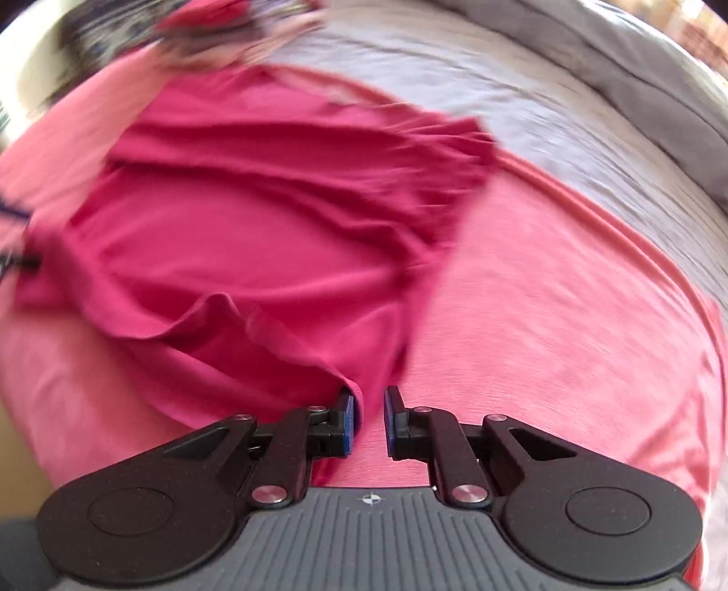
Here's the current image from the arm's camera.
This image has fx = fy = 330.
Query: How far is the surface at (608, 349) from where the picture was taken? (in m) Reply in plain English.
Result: Roughly 0.264 metres from the viewpoint.
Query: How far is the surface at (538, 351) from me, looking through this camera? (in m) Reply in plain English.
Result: Its depth is about 0.254 metres.
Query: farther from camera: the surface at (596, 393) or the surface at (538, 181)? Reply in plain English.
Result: I think the surface at (538, 181).
